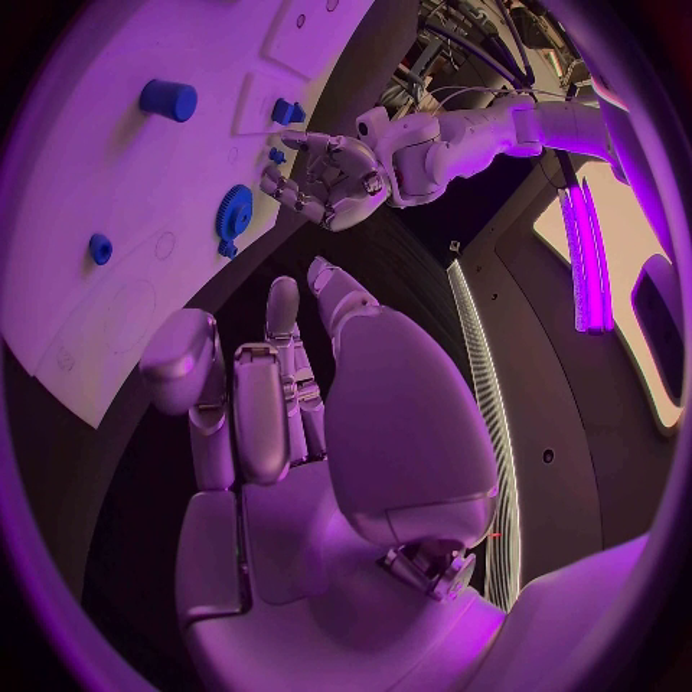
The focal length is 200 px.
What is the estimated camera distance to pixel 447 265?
262.2cm

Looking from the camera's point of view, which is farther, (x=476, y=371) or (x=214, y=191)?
(x=476, y=371)

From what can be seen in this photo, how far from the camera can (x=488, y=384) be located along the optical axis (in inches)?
60.85

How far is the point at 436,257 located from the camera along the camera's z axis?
2.559m

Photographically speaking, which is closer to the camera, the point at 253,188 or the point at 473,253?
the point at 253,188

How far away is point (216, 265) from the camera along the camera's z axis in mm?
240

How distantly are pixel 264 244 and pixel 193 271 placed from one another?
226 mm

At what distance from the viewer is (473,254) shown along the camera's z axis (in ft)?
7.349

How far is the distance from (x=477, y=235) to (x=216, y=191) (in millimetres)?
3200

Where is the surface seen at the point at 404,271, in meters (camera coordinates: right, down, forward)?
(0.585, -0.542, 1.681)

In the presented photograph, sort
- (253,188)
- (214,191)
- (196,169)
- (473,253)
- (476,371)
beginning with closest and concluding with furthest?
1. (196,169)
2. (214,191)
3. (253,188)
4. (476,371)
5. (473,253)

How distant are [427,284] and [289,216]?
182.3cm

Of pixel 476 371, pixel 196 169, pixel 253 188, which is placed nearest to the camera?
pixel 196 169

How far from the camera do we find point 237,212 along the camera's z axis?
19.3cm

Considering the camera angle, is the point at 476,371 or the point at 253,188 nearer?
the point at 253,188

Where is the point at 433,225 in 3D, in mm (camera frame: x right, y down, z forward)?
(1275, -1323, 2309)

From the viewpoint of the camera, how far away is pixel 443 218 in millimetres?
2233

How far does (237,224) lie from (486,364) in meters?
2.166

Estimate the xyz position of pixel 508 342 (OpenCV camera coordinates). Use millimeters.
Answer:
(1607, -23, 1455)

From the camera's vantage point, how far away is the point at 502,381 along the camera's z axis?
1.405 metres

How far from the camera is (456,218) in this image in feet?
7.210

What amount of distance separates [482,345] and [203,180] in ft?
7.592

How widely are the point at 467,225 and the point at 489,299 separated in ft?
3.444
